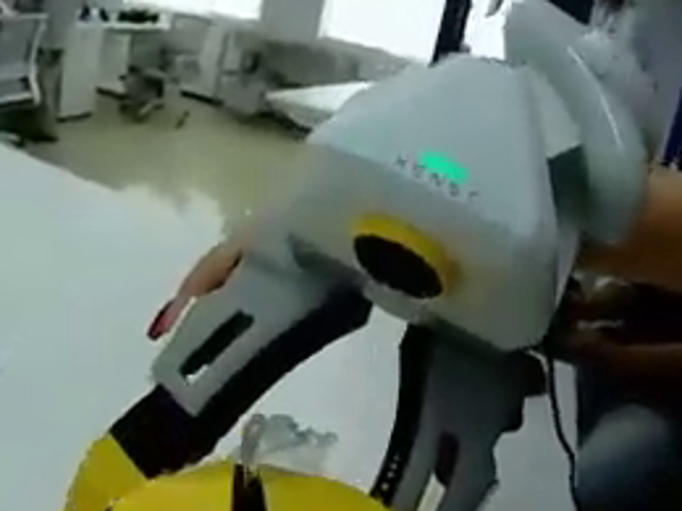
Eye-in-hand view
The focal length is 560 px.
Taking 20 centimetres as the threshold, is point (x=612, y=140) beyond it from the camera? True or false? False.
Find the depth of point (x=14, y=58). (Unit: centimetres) 254.3
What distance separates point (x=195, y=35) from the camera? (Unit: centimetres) 461.2
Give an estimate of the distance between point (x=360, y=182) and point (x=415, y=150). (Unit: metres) 0.013
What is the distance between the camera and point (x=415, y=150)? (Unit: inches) 4.3
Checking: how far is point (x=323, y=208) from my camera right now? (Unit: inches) 4.9
